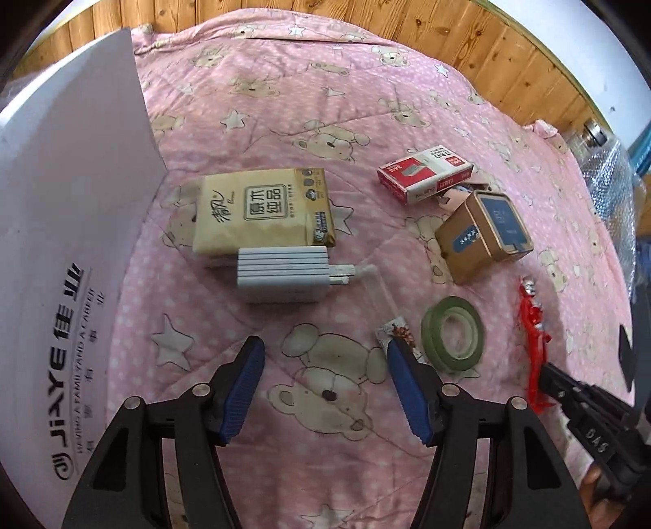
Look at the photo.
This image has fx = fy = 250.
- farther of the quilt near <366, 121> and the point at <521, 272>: the quilt near <366, 121>
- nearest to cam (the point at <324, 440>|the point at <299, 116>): the point at <324, 440>
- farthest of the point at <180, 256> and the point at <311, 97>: the point at <311, 97>
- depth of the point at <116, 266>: 10.8 centimetres
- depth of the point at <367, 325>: 13.6 centimetres
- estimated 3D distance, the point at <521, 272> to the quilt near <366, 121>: 20.9 centimetres
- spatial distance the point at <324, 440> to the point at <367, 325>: 6.7 centimetres
